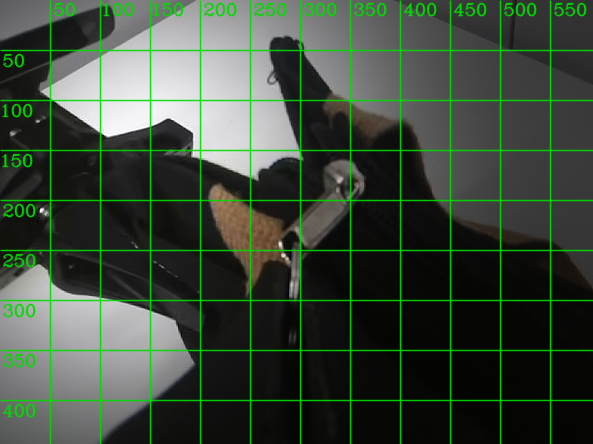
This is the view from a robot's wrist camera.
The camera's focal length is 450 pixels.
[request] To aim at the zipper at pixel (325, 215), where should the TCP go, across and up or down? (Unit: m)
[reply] right 0.007; up 0.028
